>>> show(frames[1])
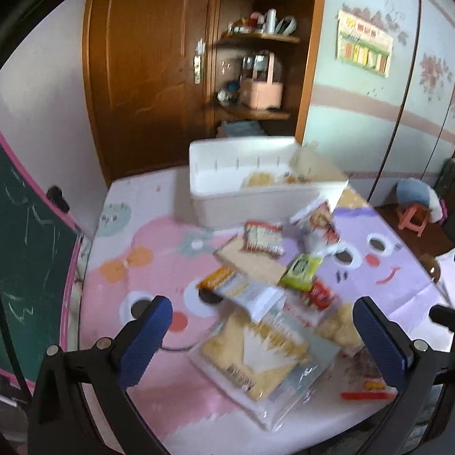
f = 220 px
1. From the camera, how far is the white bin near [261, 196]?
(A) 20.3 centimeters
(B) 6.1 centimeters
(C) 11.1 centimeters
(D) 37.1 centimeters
D
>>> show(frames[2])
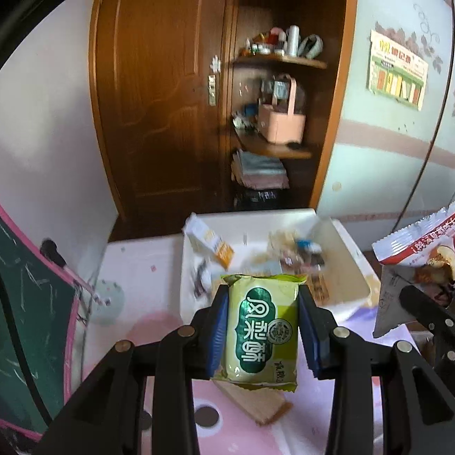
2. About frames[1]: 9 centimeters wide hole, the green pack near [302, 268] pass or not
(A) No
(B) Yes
B
